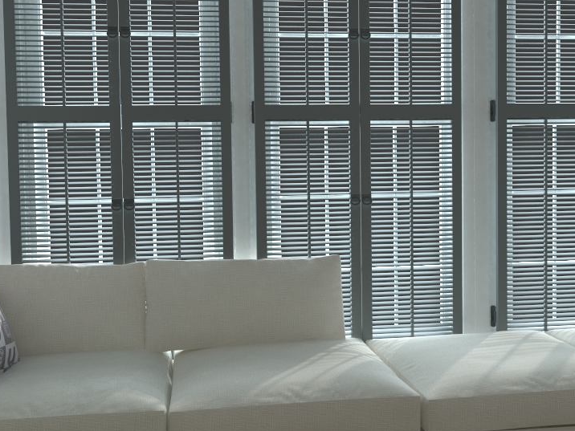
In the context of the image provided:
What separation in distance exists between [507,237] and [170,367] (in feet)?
4.88

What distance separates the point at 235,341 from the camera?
108 inches

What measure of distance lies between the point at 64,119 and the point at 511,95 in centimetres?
183

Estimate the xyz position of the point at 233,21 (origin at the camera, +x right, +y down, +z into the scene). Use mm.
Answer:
(-219, -786, 2859)

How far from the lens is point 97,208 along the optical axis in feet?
9.14

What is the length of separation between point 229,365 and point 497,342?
1.03 meters

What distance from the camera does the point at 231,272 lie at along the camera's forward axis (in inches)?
109

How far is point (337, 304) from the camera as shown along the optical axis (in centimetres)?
283

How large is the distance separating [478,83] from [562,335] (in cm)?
110

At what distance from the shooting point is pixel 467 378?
91.3 inches

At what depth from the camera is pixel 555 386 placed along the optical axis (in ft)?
7.48

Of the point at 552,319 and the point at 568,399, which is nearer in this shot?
the point at 568,399

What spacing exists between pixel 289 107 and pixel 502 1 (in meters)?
1.00

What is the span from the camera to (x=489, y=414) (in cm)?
223

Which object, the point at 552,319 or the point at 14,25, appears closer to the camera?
the point at 14,25

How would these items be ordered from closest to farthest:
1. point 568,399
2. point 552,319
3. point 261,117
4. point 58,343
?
1. point 568,399
2. point 58,343
3. point 261,117
4. point 552,319

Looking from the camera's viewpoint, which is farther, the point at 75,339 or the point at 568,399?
the point at 75,339

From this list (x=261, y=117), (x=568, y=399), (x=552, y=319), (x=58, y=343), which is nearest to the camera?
(x=568, y=399)

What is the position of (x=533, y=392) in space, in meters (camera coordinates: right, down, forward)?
(0.77, 0.55, 2.25)

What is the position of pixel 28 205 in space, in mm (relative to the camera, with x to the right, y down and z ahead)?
(-1002, -37, 2738)

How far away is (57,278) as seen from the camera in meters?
2.69

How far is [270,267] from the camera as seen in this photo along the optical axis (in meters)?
2.81

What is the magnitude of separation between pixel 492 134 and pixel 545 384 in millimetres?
1167
